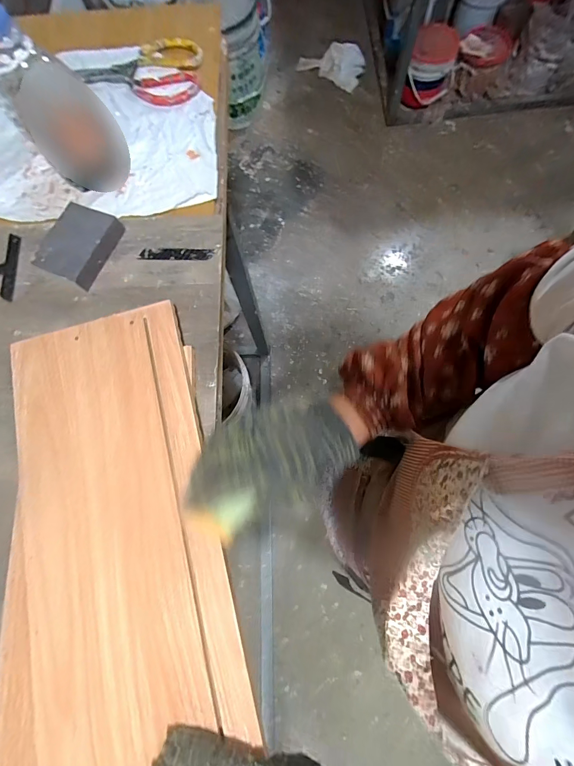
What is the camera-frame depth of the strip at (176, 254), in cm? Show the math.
Edge pixels: (139, 254), (213, 254)
True size across the line of sight ≈ 9.5 cm
Size in the image = 213 - 139 = 74 px
Focal length ≈ 330 px
Depth = focal length × true size / size in the image = 330 × 9.5 / 74 = 42.4 cm
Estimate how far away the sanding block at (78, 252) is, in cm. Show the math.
Edge pixels: (99, 211), (59, 276)
True size across the line of sight ≈ 9.5 cm
Size in the image = √((99 - 59)² + (276 - 211)²) = 76 px
Depth = focal length × true size / size in the image = 330 × 9.5 / 76 = 41.2 cm
